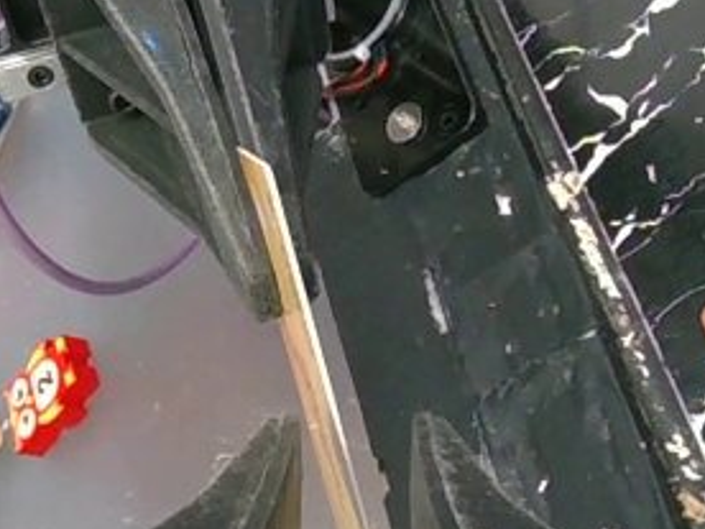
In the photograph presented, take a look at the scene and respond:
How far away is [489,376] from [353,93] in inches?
6.67

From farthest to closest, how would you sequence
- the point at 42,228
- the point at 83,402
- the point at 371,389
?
1. the point at 42,228
2. the point at 83,402
3. the point at 371,389

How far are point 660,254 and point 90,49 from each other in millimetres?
247

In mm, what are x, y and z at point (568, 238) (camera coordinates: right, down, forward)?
(88, -10, 410)

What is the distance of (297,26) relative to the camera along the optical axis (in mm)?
223

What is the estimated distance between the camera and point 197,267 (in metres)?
0.56

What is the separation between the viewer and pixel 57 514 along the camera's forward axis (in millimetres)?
590

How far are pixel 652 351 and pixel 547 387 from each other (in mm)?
46

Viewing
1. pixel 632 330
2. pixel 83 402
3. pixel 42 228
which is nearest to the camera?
pixel 632 330

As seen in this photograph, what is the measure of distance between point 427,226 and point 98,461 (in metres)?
0.25

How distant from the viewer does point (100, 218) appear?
2.090 ft

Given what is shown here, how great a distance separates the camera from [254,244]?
17.3 cm

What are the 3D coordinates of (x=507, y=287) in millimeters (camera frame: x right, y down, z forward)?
(65, 10, 424)

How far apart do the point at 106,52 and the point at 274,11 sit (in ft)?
0.14

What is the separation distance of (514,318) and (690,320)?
77 millimetres

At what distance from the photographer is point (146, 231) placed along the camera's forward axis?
60.2 centimetres

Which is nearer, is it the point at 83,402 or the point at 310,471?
the point at 310,471

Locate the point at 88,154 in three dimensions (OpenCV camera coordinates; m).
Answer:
(-0.175, -0.072, 0.667)

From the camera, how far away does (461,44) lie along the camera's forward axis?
1.544 ft

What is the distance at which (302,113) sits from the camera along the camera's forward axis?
219mm

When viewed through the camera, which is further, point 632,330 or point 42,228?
point 42,228

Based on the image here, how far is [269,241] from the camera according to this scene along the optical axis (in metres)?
0.17
